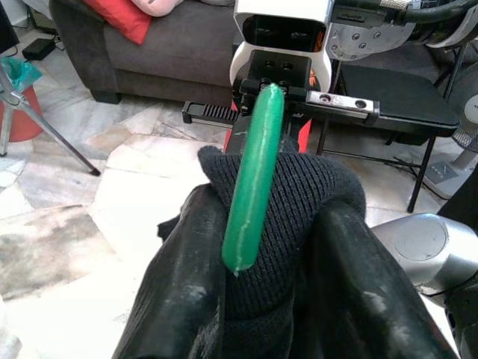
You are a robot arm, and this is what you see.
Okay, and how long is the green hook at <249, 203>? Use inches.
1.8 inches

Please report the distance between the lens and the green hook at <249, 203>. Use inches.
2.6 inches

